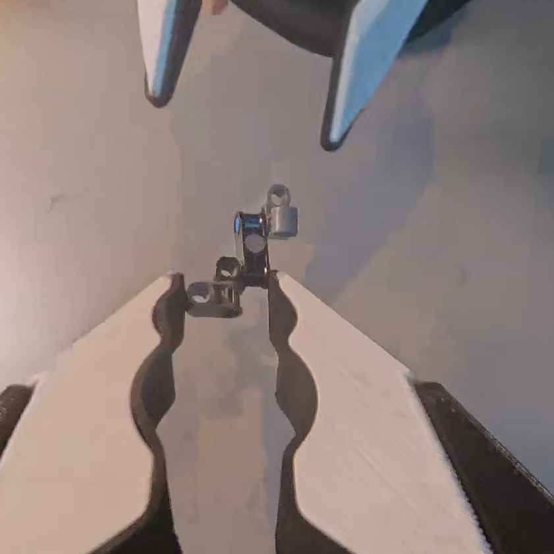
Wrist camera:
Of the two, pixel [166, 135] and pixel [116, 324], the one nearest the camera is pixel [116, 324].
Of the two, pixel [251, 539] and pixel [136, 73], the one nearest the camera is pixel [251, 539].
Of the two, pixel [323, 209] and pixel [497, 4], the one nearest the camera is pixel [323, 209].
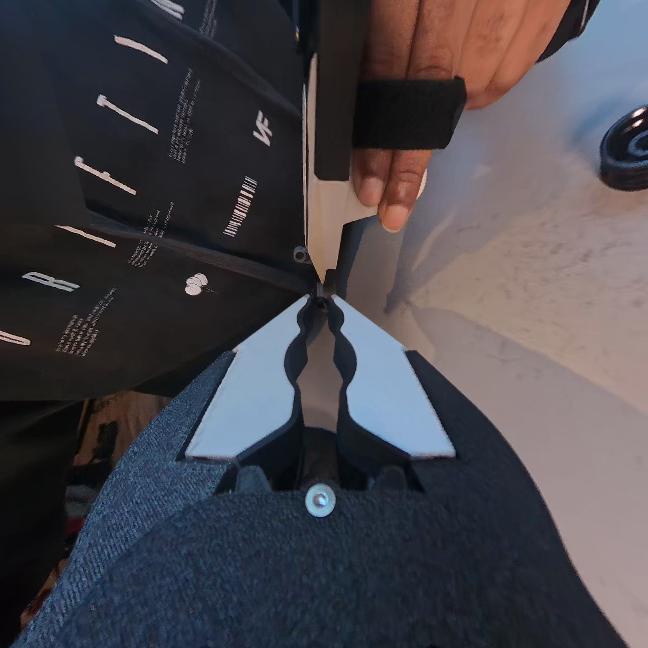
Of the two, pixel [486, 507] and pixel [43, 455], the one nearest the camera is pixel [486, 507].
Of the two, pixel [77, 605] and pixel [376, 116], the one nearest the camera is pixel [77, 605].
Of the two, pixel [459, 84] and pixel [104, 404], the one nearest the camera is pixel [459, 84].
